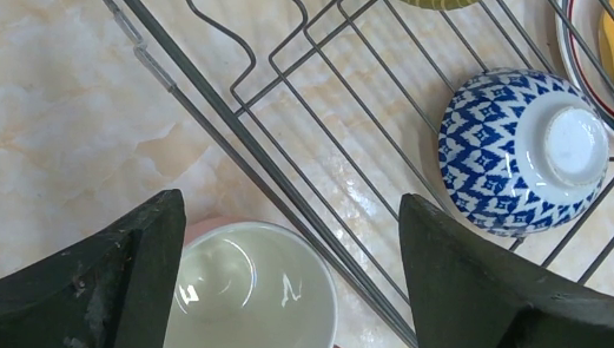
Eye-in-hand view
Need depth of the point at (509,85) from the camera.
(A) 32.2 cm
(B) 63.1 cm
(A) 32.2 cm
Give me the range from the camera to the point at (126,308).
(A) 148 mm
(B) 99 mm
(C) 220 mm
(B) 99 mm
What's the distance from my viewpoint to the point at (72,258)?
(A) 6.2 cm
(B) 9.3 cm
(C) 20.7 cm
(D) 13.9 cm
(B) 9.3 cm
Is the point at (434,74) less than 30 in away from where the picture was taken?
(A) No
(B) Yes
(B) Yes
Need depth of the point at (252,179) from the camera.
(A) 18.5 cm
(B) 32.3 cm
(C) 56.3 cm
(B) 32.3 cm
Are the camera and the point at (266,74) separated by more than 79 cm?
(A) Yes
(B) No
(B) No
